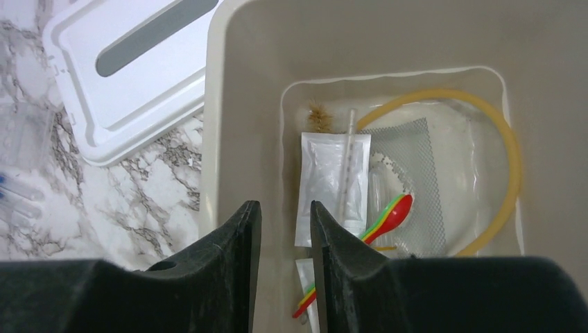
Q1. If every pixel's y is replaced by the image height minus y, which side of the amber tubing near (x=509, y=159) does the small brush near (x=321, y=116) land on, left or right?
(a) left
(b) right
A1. a

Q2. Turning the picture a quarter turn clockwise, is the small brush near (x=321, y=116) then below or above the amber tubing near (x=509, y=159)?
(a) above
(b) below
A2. a

